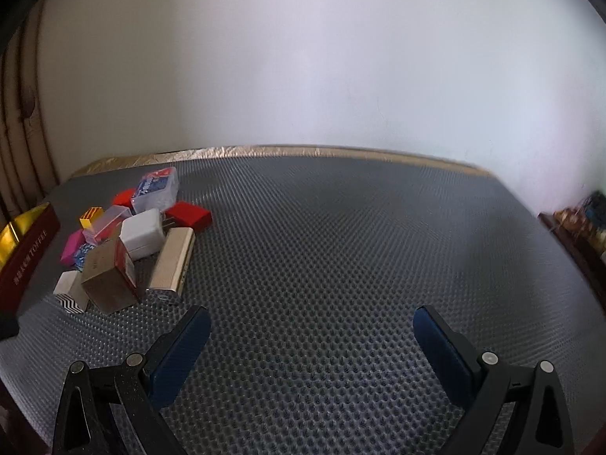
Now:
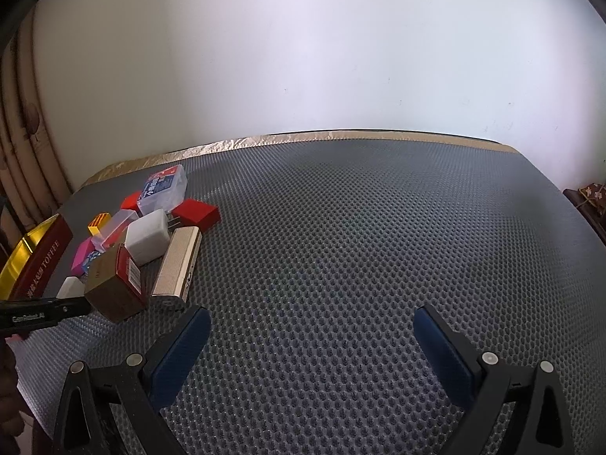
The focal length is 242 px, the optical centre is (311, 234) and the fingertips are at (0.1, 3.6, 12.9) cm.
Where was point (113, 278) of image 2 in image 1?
[112, 270]
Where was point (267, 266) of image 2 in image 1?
[261, 268]
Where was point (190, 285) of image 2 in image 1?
[184, 282]
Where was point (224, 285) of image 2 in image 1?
[217, 284]
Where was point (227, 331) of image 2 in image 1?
[224, 327]
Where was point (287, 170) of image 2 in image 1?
[277, 181]
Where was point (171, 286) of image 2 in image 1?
[167, 281]
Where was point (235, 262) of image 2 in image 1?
[227, 263]
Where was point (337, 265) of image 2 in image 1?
[328, 270]
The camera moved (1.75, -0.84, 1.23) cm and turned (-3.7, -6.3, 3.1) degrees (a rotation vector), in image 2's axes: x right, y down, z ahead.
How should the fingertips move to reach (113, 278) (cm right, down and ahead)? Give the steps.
Match in image 1: (112, 270)
Lens distortion: too large to triangulate
Depth ≈ 14.2 cm
Right of the camera ≈ -15.7 cm
Down from the camera ≈ 3.5 cm
From the fingertips = (right, down, depth) - fingertips = (-15.7, 3.5, 14.2) - (0.1, 3.6, 12.9) = (-15.8, -0.1, 1.3) cm
Between the fingers? no
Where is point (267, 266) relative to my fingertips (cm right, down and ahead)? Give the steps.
Match in image 1: (261, 268)
Lens distortion: small
Without the rotation = (261, 268) rotated by (3.7, 6.3, -3.1) degrees = (290, 254)
Parallax in x = 290 - 267 = 23 px
Pixels from centre = 290 - 311 = -21 px
Depth = (focal length × move right - pixels from centre × move ahead) / parallax = (242 × 1.75 - (-21) × 1.23) / 23 = (423.5 - (-25.83)) / 23 = 449.33 / 23 = 19.5 cm
Right of the camera = (x - centre x) × depth / focal length = (267 - 311) × 19.5 / 242 = -3.5 cm
Down from the camera = (y - centre y) × depth / focal length = (266 - 234) × 19.5 / 242 = 2.6 cm
From the fingertips = (right, down, depth) - fingertips = (-3.5, 2.6, 19.5) - (0.1, 3.6, 12.9) = (-3.6, -1.0, 6.6) cm
Between the fingers? no
